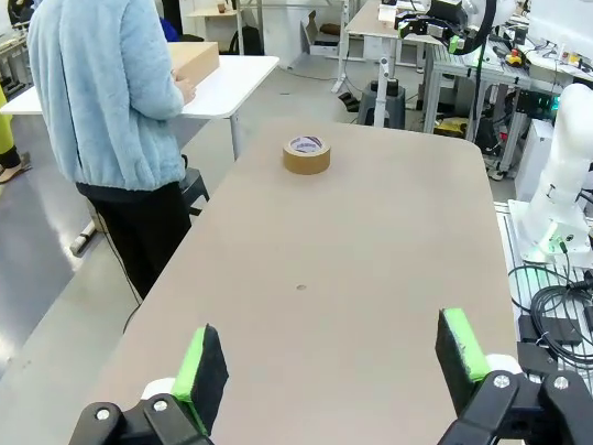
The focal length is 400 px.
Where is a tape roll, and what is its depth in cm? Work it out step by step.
Pixel: (306, 154)
Endpoints: (283, 155), (330, 155)
Apparent span = 330 - 283 = 47 px
True span ≈ 10.6 cm
Depth = focal length * true span / apparent span = 400 * 10.6 / 47 = 90.2 cm
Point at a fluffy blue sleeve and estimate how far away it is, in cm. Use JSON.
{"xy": [154, 96], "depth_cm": 78.2}
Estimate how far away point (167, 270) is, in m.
0.66
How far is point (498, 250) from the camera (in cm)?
69.2
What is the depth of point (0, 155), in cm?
237.9
